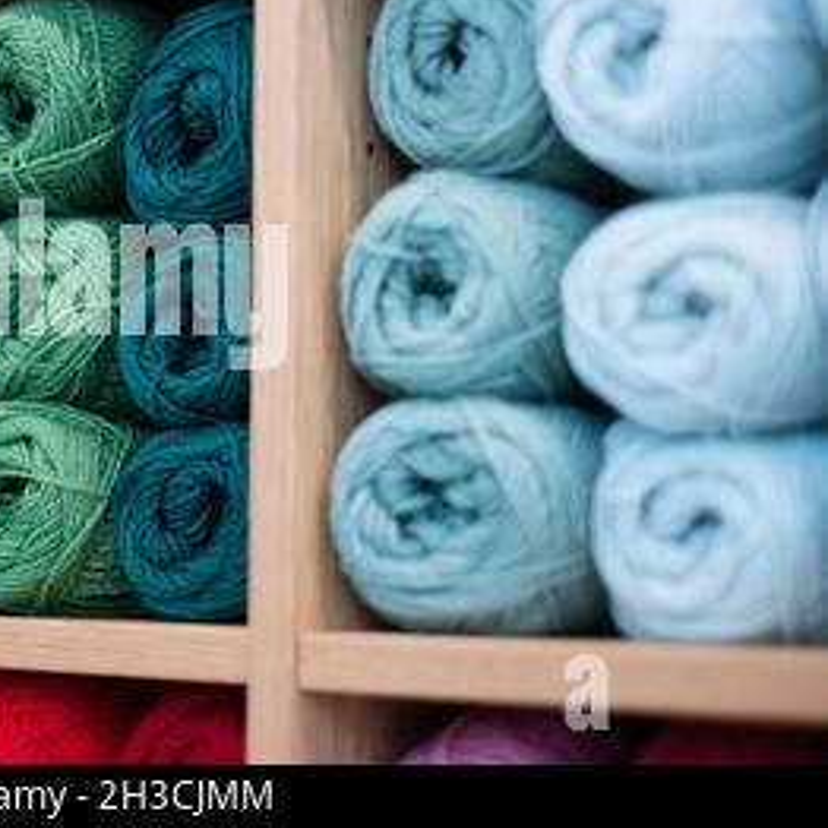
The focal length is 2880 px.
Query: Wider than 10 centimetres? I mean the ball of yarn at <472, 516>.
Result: no
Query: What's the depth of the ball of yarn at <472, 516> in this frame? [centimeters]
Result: Maybe 85.7 centimetres.
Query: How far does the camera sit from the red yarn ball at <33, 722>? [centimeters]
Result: I'd estimate 96.2 centimetres.
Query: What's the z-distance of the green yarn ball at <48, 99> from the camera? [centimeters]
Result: Roughly 96.5 centimetres.
